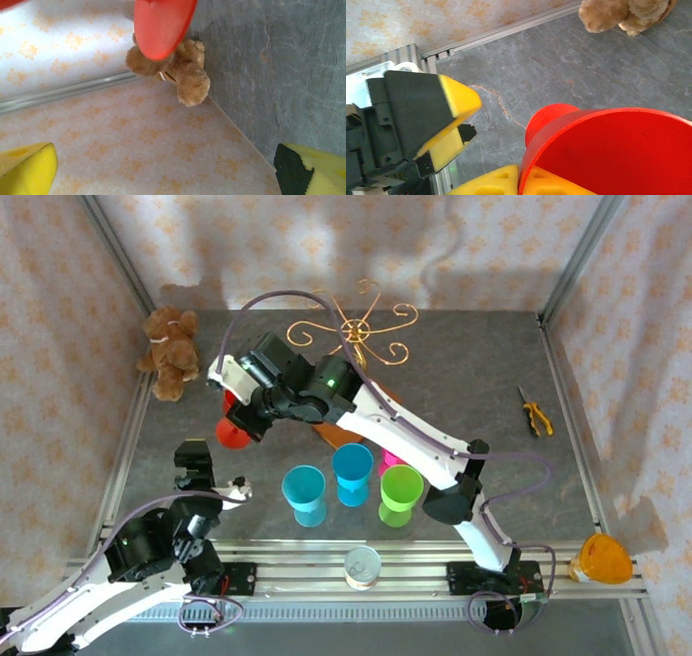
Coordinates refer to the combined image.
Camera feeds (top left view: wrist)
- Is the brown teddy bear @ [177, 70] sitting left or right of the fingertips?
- Looks like right.
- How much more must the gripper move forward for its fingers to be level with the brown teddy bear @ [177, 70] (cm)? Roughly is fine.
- It's 35 centimeters.
